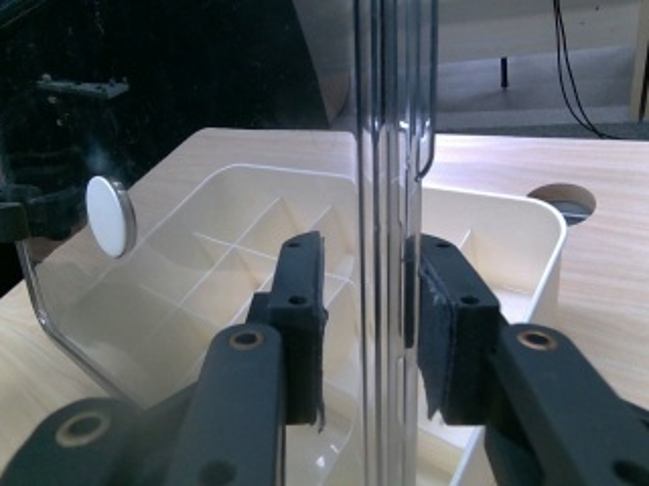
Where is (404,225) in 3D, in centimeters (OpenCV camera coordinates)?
(1.5, -0.3, 8.0)

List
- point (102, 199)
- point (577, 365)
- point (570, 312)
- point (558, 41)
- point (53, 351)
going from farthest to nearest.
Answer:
point (558, 41) > point (53, 351) > point (570, 312) > point (102, 199) > point (577, 365)

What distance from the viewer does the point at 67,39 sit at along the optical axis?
212mm

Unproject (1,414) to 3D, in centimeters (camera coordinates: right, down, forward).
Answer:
(-28.5, 15.1, 38.6)

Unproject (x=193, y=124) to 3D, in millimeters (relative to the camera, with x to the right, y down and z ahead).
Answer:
(-52, -47, 175)

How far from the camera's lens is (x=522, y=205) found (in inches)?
9.49

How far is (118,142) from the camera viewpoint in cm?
21.2

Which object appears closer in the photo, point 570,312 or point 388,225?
point 388,225

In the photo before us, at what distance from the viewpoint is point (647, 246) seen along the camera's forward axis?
0.278 m

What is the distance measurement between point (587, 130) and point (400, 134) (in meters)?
1.500

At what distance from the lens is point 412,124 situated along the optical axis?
0.248ft

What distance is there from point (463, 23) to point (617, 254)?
49.12 inches

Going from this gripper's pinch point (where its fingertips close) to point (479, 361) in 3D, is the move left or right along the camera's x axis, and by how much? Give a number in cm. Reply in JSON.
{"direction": "right", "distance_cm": 1.8}

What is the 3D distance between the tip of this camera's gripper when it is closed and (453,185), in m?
0.302

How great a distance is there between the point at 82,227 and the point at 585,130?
56.97 inches

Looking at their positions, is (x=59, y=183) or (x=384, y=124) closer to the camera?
(x=384, y=124)

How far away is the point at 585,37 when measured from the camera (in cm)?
120.5

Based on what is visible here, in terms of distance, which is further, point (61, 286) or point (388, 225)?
point (61, 286)

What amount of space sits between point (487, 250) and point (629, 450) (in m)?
0.237

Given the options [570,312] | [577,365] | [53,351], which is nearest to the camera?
[577,365]

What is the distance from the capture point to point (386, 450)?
101 mm

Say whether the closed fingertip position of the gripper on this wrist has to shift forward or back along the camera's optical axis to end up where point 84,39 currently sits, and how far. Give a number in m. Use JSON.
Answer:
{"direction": "forward", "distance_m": 0.092}

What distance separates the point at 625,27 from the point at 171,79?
139.8cm

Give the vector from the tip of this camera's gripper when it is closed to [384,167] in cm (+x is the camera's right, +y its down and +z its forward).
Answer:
(0.1, -1.9, -3.7)

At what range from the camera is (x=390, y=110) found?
0.073 meters

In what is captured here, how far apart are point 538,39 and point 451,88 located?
50.1cm

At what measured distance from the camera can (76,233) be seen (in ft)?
0.860
